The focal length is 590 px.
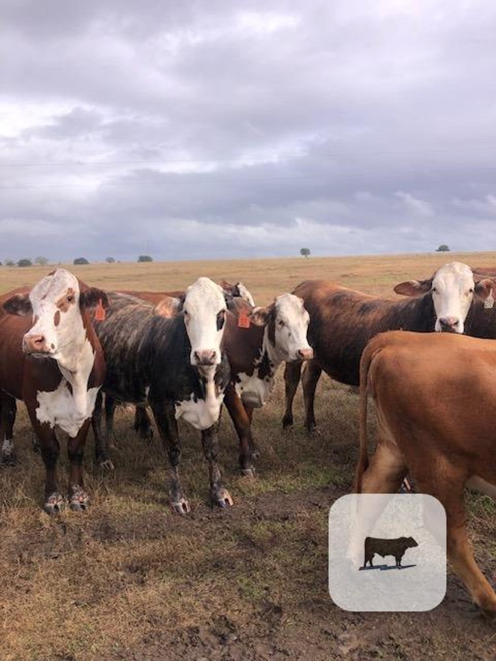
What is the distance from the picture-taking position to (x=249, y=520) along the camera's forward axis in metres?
5.10

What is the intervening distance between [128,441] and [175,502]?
2.26 meters

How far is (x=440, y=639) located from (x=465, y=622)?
25cm

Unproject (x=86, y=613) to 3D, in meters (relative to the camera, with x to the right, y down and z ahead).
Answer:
(-1.04, 1.83, 3.79)

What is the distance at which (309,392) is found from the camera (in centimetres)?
796

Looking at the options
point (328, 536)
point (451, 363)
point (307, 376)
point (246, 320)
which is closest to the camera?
point (451, 363)

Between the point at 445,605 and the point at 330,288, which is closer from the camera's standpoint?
the point at 445,605

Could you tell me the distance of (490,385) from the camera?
3.20 meters

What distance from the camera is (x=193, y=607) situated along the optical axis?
12.6 ft

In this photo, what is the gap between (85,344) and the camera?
5301mm

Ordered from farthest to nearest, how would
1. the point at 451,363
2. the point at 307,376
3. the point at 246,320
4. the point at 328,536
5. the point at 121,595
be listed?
the point at 307,376, the point at 246,320, the point at 328,536, the point at 121,595, the point at 451,363

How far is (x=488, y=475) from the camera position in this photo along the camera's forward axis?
129 inches

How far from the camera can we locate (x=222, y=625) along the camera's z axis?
366 cm

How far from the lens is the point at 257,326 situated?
6.78 meters

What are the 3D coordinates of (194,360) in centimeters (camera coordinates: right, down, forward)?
(-45, 25, 489)

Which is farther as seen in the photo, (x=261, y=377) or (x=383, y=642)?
(x=261, y=377)

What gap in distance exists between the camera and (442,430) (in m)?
3.28

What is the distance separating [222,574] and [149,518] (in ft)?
3.89

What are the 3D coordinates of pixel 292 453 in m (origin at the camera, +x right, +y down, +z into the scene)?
(0.51, 1.41, 6.71)

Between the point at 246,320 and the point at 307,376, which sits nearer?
the point at 246,320

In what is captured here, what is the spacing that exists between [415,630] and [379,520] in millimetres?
1305

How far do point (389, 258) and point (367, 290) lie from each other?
47.0 m

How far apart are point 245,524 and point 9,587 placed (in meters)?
1.88
